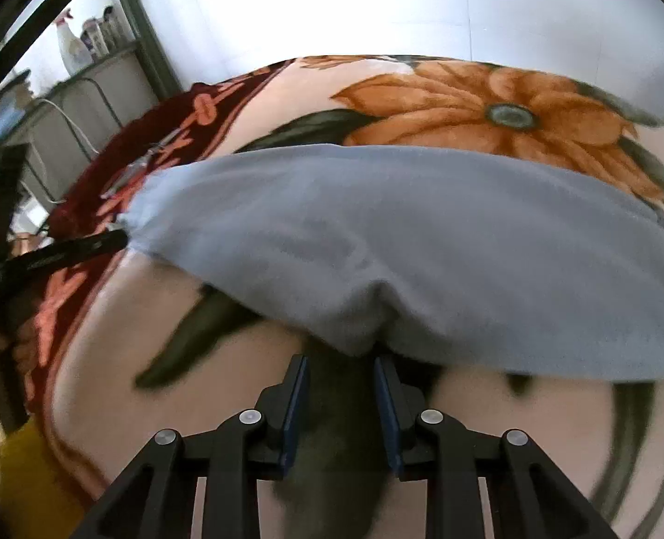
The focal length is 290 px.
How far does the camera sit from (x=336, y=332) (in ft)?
0.457

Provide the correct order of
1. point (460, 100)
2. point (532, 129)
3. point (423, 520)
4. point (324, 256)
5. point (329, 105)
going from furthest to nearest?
1. point (329, 105)
2. point (460, 100)
3. point (532, 129)
4. point (324, 256)
5. point (423, 520)

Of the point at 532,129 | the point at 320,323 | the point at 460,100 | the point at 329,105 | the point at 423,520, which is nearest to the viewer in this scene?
the point at 423,520

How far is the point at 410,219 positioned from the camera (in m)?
0.173

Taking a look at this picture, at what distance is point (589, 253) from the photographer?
0.396 feet

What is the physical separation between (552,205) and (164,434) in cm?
24.0

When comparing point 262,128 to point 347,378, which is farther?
point 262,128

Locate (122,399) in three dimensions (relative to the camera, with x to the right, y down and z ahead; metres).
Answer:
(-0.157, 0.092, 0.153)

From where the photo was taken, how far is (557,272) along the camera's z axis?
12.1 centimetres

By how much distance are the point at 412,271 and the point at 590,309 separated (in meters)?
0.104

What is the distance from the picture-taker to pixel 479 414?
0.105m

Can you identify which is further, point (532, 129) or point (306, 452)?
point (532, 129)

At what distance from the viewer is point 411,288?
0.139 meters

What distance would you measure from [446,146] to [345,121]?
0.460ft

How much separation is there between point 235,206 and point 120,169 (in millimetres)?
451

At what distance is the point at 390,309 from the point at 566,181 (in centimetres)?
18.0

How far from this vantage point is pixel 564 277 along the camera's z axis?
0.117m

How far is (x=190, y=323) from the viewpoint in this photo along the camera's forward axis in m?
0.179

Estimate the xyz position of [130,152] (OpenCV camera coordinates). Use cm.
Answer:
(-44.8, -26.8, 48.0)

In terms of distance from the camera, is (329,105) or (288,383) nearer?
(288,383)

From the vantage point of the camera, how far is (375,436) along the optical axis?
11.3 cm

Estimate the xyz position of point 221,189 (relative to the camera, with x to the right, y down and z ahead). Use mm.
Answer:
(-108, -80, 259)

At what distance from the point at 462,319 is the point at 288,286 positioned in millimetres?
96
